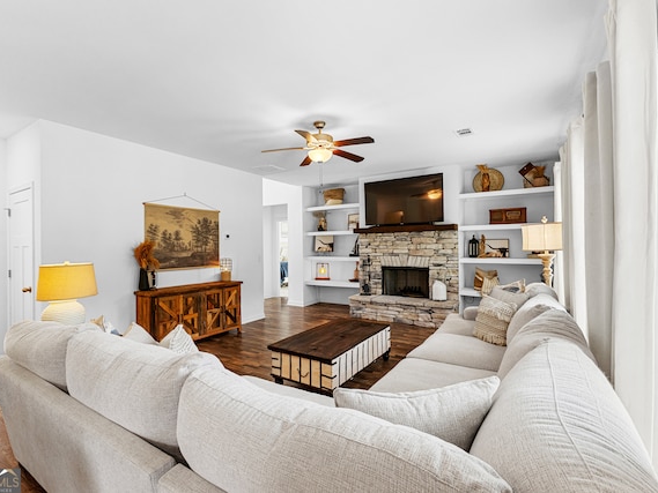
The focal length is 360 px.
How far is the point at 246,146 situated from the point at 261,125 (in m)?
0.78

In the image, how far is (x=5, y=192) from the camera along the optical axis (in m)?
4.03

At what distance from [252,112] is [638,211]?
293 cm

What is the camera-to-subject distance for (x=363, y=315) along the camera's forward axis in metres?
6.22

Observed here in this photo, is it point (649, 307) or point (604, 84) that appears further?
point (604, 84)

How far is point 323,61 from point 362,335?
7.73 ft

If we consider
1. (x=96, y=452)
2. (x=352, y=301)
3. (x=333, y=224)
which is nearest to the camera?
(x=96, y=452)

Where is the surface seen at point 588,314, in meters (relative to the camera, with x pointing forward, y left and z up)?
(2.00, -1.41, -0.37)

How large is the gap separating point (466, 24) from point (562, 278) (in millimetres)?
2720

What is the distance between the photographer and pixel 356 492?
27.2 inches

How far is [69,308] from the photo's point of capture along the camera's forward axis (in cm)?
265

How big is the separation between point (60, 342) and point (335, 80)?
7.96 ft

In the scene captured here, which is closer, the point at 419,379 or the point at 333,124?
the point at 419,379

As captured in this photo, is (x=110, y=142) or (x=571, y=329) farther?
(x=110, y=142)

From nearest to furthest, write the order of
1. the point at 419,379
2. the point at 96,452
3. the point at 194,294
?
the point at 96,452 < the point at 419,379 < the point at 194,294

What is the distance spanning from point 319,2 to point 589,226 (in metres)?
1.87

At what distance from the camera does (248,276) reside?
590cm

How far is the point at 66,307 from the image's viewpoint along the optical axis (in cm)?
264

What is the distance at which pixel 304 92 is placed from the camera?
2944 mm

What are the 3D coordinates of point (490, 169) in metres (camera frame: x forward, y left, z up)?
(6.05, -2.69, 1.29)

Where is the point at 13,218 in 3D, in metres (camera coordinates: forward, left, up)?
(3.90, 3.56, 0.31)

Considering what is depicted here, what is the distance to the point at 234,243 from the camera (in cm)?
565

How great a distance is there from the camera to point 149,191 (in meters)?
4.43
